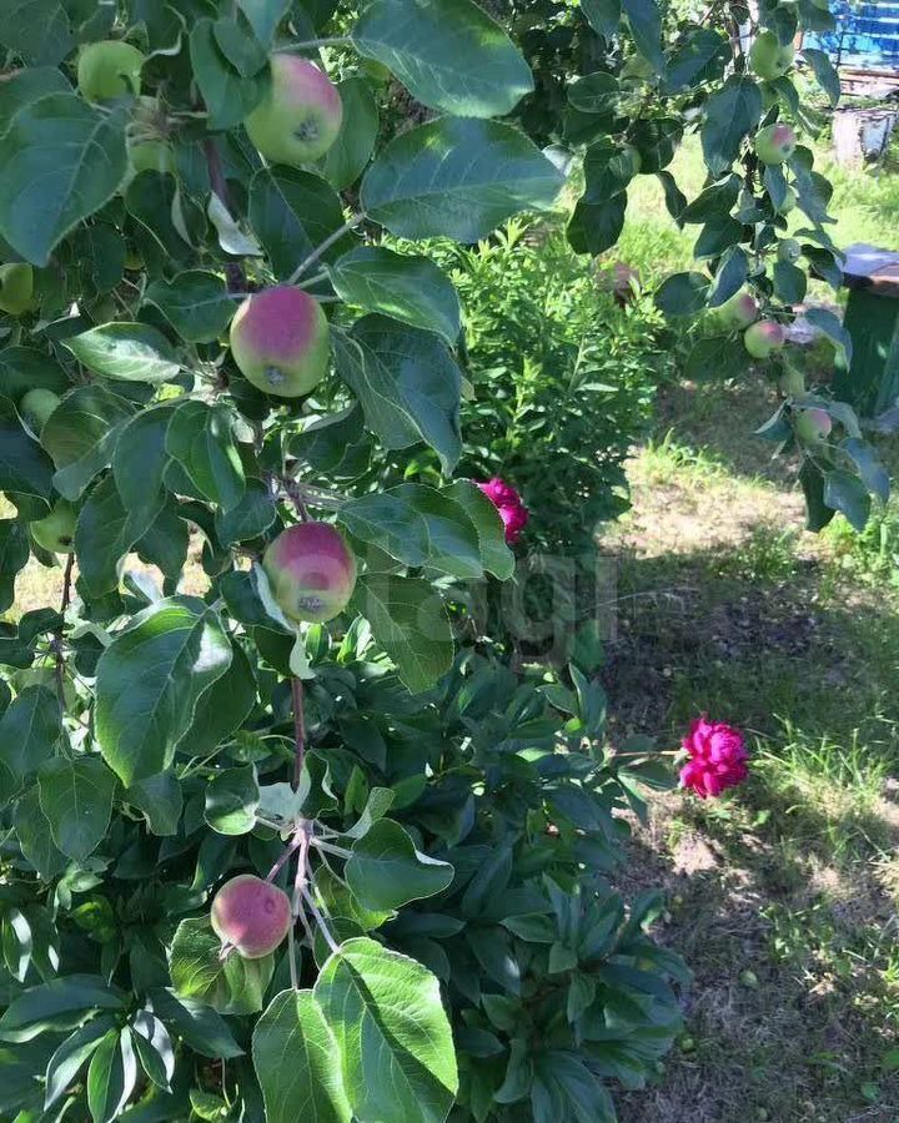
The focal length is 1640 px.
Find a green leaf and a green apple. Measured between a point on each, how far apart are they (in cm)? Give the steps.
Green leaf: at (458, 180), depth ≈ 74.7 cm
Green apple: at (281, 341), depth ≈ 72.9 cm
Offset across the image ≈ 10.9 cm
Depth offset = 74.7 - 72.9 = 1.8 cm
Straight-line distance = √(offset across the image² + depth offset²) = √(10.9² + 1.8²) = 11.0 cm
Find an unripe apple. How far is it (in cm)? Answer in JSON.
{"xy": [296, 112], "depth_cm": 72.8}
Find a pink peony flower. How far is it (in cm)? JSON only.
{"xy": [713, 758], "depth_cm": 203.6}
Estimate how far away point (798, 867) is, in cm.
238.0
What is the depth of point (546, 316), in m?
2.650
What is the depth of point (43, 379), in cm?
88.1
